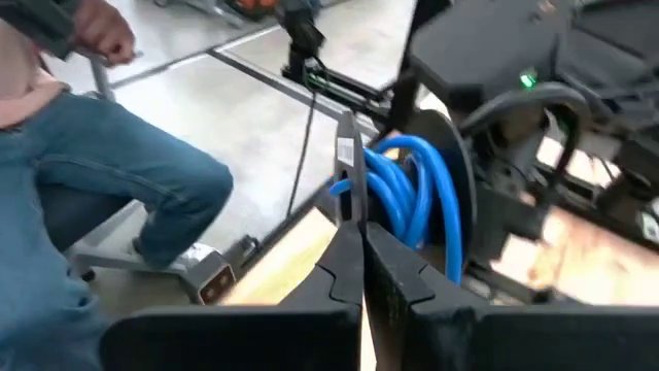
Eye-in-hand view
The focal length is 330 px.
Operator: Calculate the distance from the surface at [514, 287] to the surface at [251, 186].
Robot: Roughly 141.4 centimeters
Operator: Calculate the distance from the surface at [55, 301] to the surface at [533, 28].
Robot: Roughly 67.1 centimeters
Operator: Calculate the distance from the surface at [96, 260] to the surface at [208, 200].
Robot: Roughly 56.2 centimeters
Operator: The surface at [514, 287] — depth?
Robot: Roughly 20.1 centimeters
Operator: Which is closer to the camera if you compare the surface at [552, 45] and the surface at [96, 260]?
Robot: The surface at [552, 45]
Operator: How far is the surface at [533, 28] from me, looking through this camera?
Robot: Roughly 16.6 centimeters
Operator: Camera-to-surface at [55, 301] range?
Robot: Roughly 50.2 centimeters
